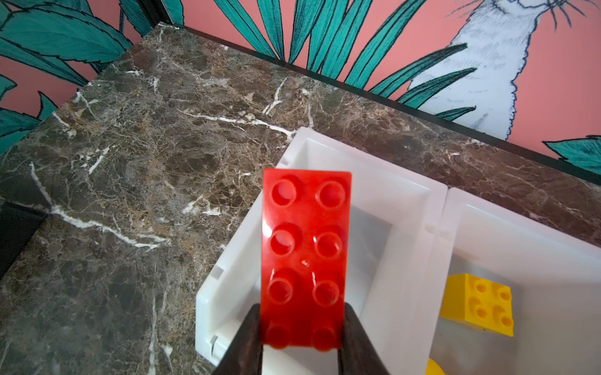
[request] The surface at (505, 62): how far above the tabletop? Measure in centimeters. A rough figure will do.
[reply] Its height is 6 cm.
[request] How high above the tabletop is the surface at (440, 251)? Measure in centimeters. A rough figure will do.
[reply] It's 8 cm up.
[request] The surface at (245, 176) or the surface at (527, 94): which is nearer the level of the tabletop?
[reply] It's the surface at (245, 176).
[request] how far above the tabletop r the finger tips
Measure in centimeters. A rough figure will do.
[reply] The drop is 11 cm.
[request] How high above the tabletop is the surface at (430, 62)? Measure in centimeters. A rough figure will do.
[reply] It's 4 cm up.
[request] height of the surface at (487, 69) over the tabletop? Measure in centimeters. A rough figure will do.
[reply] It's 5 cm up.
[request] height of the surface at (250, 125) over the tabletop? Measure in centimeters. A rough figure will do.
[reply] It's 0 cm up.
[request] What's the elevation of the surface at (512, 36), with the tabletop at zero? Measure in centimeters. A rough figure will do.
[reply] It's 8 cm up.
